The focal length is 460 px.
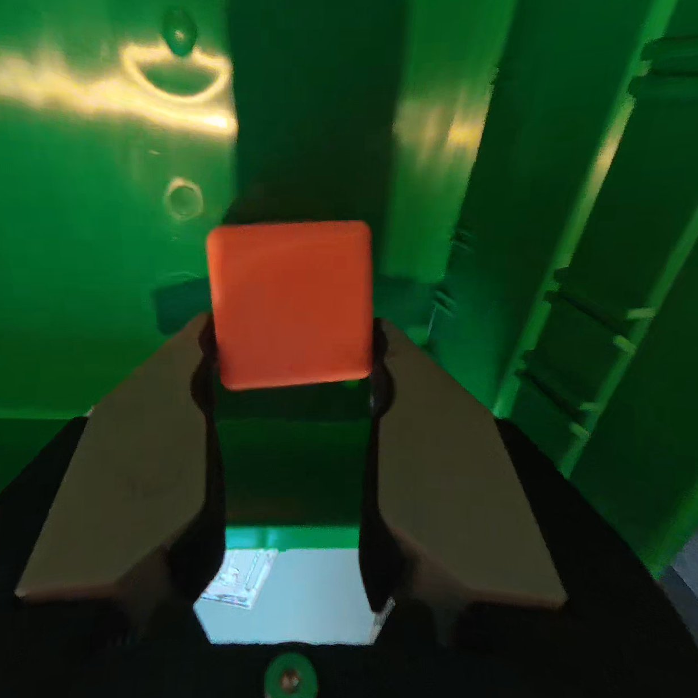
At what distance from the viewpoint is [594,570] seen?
0.226 feet

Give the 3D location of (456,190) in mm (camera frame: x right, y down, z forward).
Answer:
(34, -52, 158)

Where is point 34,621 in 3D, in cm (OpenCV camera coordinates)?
(-4.1, 3.5, 5.3)

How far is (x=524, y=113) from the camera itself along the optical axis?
0.133 metres

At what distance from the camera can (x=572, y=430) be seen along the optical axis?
4.58 inches

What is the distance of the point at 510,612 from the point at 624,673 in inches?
0.51

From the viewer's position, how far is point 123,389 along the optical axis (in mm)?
94

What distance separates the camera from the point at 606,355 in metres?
0.109

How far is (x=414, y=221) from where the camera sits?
0.527ft

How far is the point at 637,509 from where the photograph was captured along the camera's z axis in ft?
0.339

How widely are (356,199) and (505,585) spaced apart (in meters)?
0.121

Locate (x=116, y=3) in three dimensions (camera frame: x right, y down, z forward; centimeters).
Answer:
(-6.1, -9.0, 11.5)

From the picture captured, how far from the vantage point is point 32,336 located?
0.151 m

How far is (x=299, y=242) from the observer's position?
0.391 ft

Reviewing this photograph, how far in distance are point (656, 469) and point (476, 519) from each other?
0.048 m
